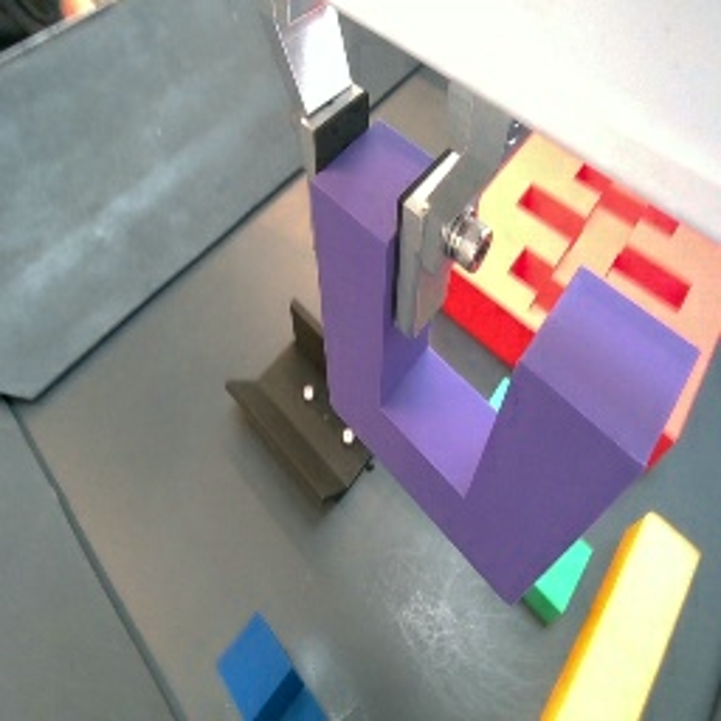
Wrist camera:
Let me know the depth of the spot at (94, 139).
444 mm.
In this image, which is closer: the spot at (77, 649) or the spot at (156, 74)?
The spot at (77, 649).
need distance the spot at (356, 668) to the spot at (418, 539)
88 mm.
Can you tell how far the spot at (691, 643) is from the camera?
323 mm.
Depth to the spot at (418, 539), please.
361 mm.
does the spot at (130, 246) sit closer to the lens than the spot at (356, 668) does
True or false?
False.
